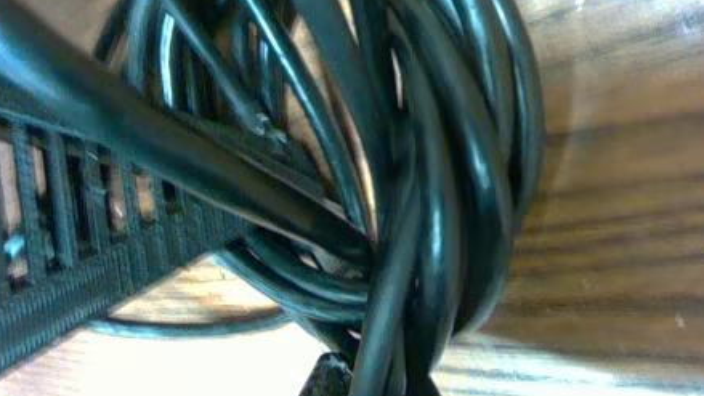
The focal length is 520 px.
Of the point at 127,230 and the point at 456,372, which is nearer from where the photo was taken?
the point at 127,230

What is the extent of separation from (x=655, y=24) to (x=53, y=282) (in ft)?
0.33

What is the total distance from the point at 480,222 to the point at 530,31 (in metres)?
0.03

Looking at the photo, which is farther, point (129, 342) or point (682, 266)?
point (129, 342)

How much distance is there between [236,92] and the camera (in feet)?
0.37

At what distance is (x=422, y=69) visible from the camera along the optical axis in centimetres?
8.2

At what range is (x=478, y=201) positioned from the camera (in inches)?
3.30

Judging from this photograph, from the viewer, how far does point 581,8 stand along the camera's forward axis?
0.08m

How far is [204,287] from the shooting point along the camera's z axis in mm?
145

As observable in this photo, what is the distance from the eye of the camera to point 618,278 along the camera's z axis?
3.47 inches

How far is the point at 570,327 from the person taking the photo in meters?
0.10

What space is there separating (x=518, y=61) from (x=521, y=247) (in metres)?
0.03

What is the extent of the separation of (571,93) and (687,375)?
0.05 meters

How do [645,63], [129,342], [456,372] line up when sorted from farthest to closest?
[129,342] > [456,372] > [645,63]

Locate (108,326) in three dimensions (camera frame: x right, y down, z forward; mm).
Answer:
(-78, 41, 173)

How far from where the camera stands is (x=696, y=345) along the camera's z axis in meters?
0.08

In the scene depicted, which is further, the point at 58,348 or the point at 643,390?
the point at 58,348

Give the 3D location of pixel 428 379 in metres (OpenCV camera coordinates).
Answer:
(0.013, 0.029, 0.083)

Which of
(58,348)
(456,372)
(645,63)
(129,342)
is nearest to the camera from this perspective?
(645,63)

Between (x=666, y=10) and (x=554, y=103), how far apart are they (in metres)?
0.02

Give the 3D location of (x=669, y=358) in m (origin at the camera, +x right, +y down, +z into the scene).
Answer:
(0.055, 0.028, 0.086)

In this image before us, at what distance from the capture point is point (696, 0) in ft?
0.24
